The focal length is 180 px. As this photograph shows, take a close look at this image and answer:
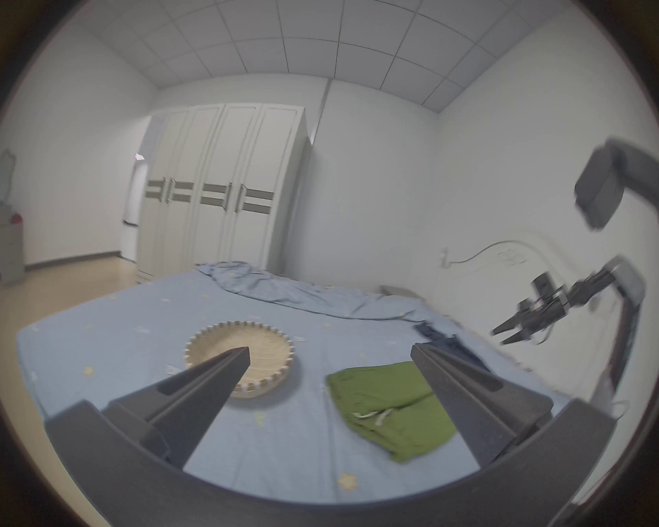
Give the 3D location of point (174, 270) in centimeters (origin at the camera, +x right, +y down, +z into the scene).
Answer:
(-149.5, 6.9, 137.1)

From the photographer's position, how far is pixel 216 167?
126.6 cm

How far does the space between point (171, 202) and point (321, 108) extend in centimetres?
191.6

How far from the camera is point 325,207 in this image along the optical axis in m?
1.87

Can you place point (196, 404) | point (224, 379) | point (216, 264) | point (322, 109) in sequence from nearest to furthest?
1. point (196, 404)
2. point (224, 379)
3. point (216, 264)
4. point (322, 109)

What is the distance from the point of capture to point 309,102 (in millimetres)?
1654

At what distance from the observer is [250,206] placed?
134.1cm

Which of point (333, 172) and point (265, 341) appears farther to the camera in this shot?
point (333, 172)

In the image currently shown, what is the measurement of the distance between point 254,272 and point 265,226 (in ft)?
1.40

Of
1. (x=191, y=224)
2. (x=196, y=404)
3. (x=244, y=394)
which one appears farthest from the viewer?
(x=191, y=224)

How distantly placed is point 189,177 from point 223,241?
0.71 metres

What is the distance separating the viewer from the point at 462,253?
1.23m

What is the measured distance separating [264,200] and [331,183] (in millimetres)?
825

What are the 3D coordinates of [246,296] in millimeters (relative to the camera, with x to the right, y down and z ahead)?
(-444, 174, 881)

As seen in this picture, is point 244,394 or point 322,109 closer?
point 244,394

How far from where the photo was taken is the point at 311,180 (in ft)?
5.98

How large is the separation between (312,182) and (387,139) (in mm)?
1052

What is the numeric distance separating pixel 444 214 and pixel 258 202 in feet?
5.75

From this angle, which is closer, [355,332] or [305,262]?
[355,332]

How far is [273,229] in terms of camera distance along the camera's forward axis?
1.39 m

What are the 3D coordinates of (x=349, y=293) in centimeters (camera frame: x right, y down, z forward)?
(12.9, 19.9, 116.4)

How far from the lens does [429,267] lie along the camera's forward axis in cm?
165.4

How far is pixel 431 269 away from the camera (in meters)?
1.63
